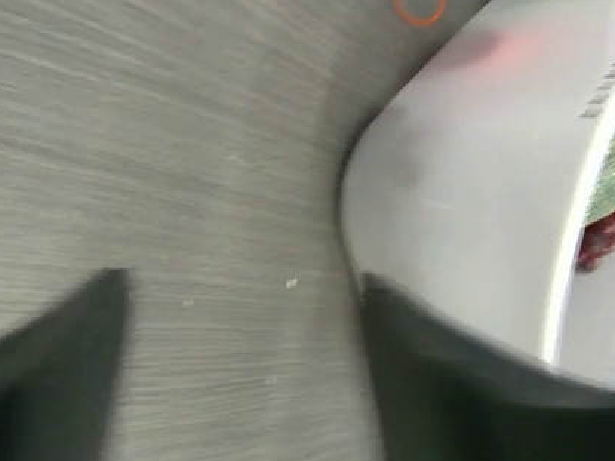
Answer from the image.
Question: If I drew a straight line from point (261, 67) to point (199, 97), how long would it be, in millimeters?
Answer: 43 millimeters

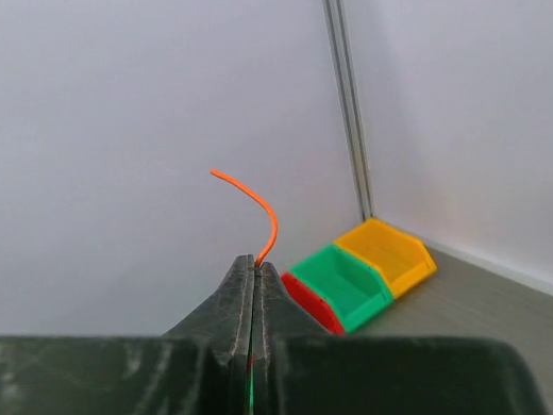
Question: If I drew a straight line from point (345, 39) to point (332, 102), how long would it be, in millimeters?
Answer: 131 millimeters

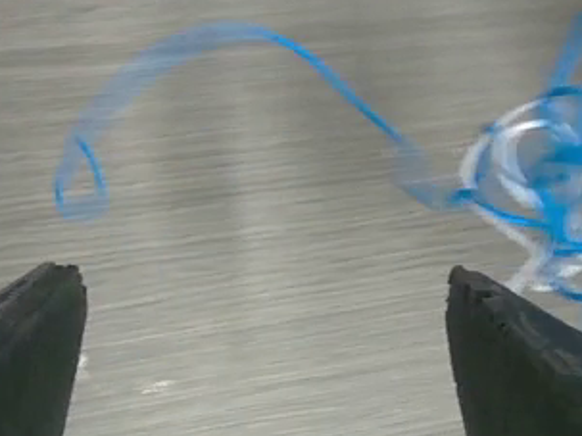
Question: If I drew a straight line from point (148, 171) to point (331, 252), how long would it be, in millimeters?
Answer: 90 millimeters

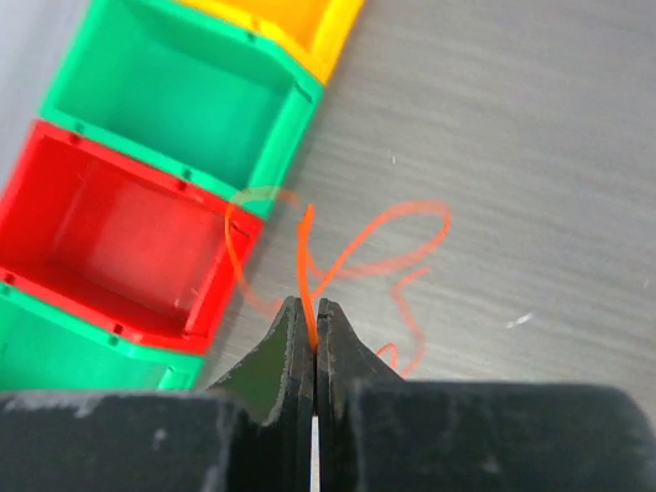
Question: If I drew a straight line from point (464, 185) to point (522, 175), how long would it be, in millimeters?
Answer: 52 millimeters

